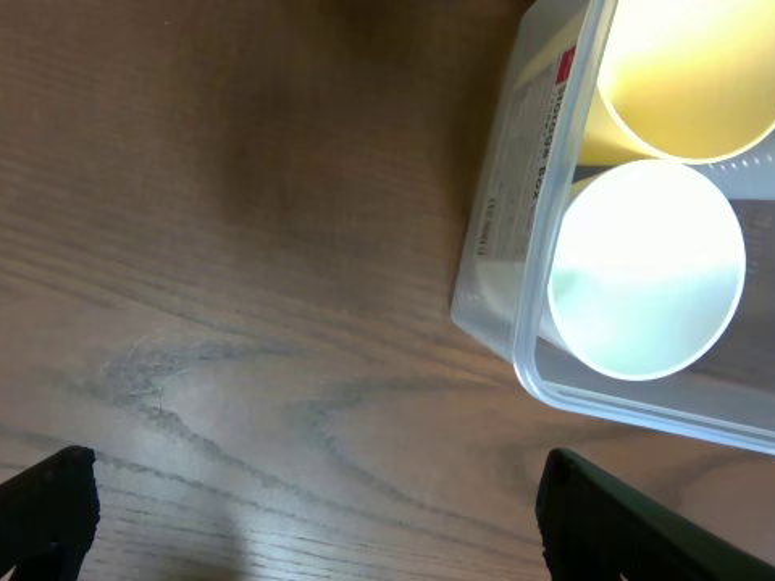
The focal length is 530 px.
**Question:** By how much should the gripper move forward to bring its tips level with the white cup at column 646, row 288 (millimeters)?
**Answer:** 104 mm

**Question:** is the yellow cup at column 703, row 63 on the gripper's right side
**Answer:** yep

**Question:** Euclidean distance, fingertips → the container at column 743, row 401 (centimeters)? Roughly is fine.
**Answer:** 32 cm

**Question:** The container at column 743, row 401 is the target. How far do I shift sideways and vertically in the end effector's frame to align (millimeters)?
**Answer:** right: 245 mm, then down: 111 mm

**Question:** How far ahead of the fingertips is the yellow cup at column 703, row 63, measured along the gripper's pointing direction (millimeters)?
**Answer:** 150 mm

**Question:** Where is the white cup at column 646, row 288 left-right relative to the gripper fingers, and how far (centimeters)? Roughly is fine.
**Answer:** right: 12 cm

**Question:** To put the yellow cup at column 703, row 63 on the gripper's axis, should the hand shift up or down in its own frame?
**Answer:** up

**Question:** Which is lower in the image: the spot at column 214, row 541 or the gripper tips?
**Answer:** the spot at column 214, row 541

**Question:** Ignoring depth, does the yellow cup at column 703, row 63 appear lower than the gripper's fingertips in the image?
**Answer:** nope

